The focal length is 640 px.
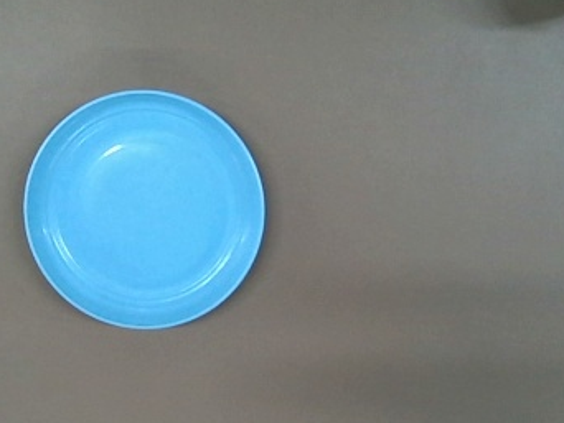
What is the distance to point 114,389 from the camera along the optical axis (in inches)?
21.77

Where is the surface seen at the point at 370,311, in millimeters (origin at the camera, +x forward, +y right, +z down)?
(575, 77, 90)

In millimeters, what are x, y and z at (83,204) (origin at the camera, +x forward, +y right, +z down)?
(530, -169, -6)

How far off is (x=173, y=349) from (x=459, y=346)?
25.6 centimetres

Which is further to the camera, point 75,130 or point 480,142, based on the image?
point 480,142

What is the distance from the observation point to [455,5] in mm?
557

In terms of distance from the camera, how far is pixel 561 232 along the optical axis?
23.19 inches

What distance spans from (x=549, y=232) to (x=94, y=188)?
0.395m

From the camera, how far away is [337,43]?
548 mm

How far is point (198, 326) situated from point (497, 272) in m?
0.267

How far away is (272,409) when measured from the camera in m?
0.574

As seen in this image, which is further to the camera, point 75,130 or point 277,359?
point 277,359

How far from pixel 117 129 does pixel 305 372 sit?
271 millimetres

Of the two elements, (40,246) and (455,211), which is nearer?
(40,246)

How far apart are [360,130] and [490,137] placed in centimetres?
11.0

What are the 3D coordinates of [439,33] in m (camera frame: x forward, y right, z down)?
(0.558, 0.126, -0.144)

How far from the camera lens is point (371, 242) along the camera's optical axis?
569mm

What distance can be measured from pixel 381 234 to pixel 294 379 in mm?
151

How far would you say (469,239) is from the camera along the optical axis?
579 millimetres

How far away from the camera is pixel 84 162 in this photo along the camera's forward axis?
52.6cm

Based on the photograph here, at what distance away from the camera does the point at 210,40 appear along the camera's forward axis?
534 mm
